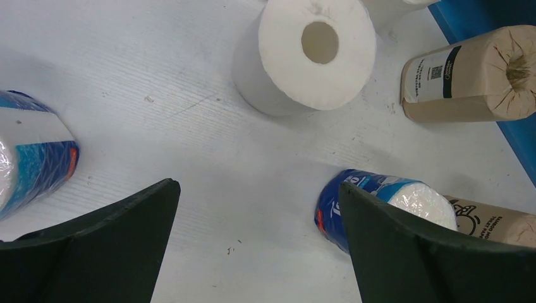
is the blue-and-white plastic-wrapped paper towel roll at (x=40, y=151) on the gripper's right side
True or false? False.
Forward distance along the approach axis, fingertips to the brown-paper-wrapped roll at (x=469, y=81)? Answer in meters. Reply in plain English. The along-axis distance from the fingertips to the brown-paper-wrapped roll at (x=469, y=81) works out to 0.160 meters.
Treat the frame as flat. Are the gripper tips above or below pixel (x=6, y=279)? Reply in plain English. In the frame, the gripper tips are above pixel (x=6, y=279).
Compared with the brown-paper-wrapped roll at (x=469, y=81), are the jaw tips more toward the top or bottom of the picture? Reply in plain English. The jaw tips are nearer the bottom of the picture than the brown-paper-wrapped roll at (x=469, y=81).
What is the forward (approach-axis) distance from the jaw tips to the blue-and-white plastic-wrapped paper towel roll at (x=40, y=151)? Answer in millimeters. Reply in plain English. Ignoring sideways offset, the blue-and-white plastic-wrapped paper towel roll at (x=40, y=151) is ahead of the fingertips along the gripper's axis by 43 millimeters.
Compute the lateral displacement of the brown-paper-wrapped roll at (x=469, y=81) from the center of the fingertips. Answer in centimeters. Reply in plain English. For the fingers to line up with the brown-paper-wrapped roll at (x=469, y=81), the hand should shift 21.7 centimeters right.
